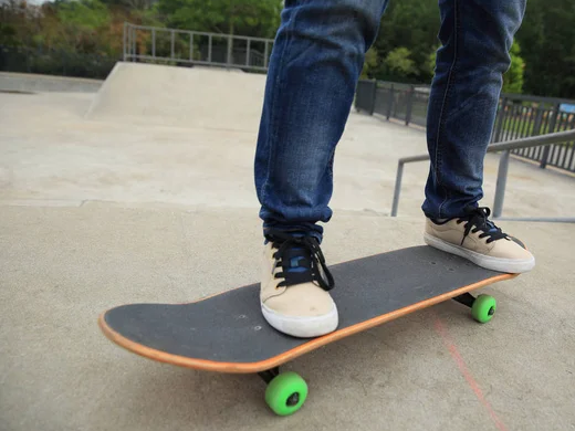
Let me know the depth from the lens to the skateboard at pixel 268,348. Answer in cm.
82.3 centimetres.
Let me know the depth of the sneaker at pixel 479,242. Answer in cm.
113.8 centimetres.
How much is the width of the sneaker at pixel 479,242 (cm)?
10.6 centimetres.
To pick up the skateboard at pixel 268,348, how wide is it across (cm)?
19.3 centimetres.
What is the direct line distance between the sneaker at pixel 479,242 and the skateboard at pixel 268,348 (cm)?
51.1 centimetres.
